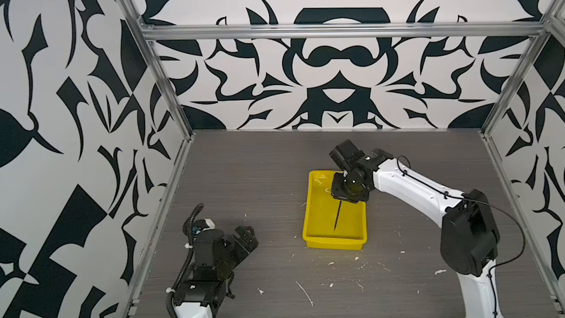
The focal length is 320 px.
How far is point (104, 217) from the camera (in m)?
0.824
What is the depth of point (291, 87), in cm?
112.8
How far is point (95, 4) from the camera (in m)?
0.802
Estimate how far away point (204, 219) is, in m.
0.786
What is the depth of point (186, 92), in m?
1.150
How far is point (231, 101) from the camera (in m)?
1.170
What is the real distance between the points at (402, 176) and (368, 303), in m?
0.402
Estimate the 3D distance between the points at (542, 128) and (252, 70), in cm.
94.4
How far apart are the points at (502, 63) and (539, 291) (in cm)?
71.6
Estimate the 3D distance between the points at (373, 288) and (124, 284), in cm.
70.0
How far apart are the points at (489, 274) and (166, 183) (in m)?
1.046
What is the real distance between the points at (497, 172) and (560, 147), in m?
0.265
